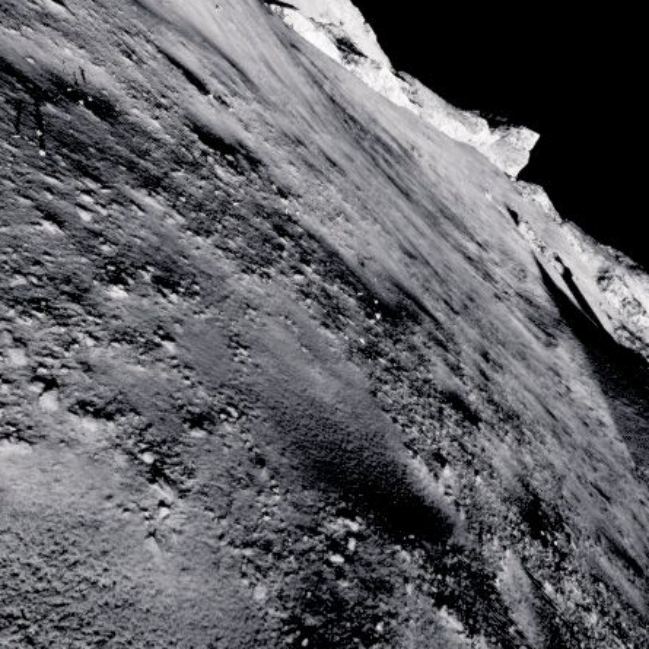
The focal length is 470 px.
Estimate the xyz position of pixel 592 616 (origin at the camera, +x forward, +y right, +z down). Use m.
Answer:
(3.78, 1.92, 2.07)

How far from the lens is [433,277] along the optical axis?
9251mm

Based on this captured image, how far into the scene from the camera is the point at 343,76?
25420mm

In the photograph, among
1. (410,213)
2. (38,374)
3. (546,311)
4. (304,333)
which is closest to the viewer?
(38,374)

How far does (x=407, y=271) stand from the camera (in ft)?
23.1

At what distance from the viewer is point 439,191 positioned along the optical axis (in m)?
25.6

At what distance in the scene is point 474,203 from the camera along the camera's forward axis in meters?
30.8

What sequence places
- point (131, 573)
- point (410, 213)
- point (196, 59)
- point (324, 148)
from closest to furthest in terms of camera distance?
point (131, 573) → point (196, 59) → point (324, 148) → point (410, 213)

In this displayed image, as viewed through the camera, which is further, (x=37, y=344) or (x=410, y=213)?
(x=410, y=213)

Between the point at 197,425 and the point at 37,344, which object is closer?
the point at 37,344

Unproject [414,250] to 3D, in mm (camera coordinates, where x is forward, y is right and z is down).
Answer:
(9603, 1835, -1572)

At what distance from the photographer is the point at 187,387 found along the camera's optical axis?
1.71 metres

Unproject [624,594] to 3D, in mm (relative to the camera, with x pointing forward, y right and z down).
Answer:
(5075, 2897, 2575)

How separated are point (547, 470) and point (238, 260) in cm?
495

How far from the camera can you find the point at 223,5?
7.36m

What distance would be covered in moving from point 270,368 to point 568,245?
49600 millimetres

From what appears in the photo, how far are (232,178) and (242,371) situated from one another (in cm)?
217

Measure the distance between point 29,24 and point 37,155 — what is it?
4.52 ft

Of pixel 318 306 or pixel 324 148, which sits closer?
pixel 318 306

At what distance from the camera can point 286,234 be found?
385cm

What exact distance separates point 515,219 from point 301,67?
2895 centimetres

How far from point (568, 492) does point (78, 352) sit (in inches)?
247

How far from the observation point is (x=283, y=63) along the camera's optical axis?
31.4 feet
